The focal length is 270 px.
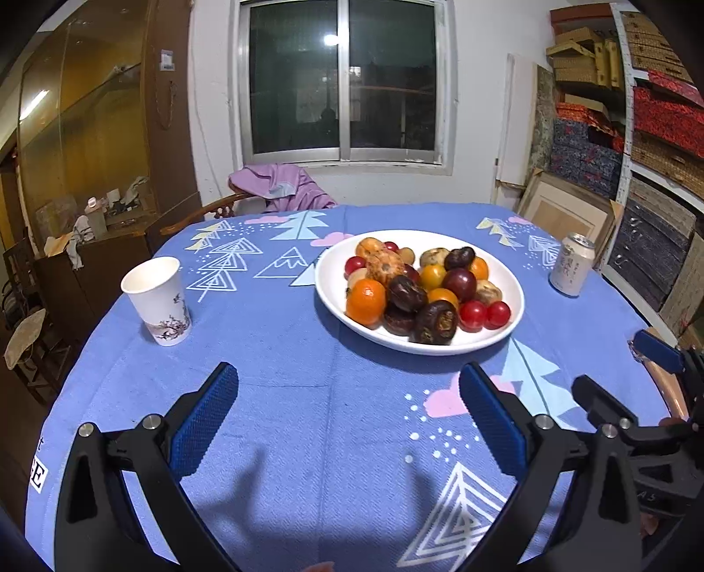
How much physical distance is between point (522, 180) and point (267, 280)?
5.327ft

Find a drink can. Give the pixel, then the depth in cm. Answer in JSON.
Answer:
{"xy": [572, 269], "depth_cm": 30.7}

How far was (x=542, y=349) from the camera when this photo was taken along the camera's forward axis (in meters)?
0.249

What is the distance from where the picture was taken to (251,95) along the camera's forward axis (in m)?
1.128

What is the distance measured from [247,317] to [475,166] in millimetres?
1490

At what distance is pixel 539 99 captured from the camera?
97.4 cm

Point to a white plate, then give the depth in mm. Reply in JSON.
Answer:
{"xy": [511, 324], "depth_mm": 234}

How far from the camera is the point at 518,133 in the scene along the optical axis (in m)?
1.131

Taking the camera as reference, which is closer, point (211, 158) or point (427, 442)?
point (427, 442)

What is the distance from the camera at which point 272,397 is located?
216 millimetres

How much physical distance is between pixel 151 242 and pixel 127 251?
13.0cm

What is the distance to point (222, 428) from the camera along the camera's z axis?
0.610 ft

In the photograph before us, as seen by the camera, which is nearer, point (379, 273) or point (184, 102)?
point (379, 273)

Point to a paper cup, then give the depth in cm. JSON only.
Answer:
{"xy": [158, 300], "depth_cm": 22.4}

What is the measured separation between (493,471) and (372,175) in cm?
138.1

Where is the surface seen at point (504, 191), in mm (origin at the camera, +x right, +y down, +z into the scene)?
(941, -591, 1354)

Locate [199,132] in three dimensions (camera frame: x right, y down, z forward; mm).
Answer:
(-759, -807, 1065)

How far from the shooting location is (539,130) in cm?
109.8

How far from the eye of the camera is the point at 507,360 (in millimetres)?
241

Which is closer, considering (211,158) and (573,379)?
(573,379)
